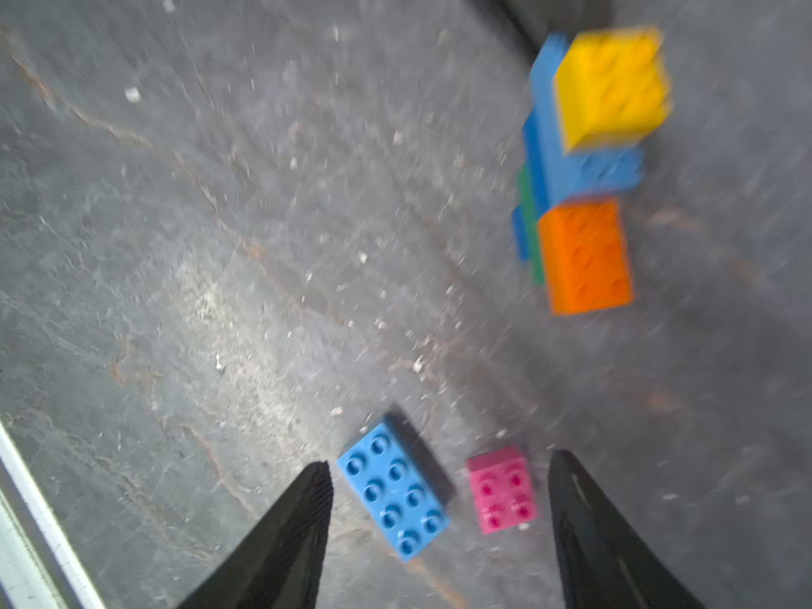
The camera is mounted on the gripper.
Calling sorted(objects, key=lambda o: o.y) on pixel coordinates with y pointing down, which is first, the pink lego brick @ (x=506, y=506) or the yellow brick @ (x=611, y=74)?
The yellow brick

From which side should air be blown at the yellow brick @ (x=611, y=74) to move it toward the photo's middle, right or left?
Right

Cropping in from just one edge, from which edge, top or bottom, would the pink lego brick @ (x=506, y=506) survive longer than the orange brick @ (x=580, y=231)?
Top

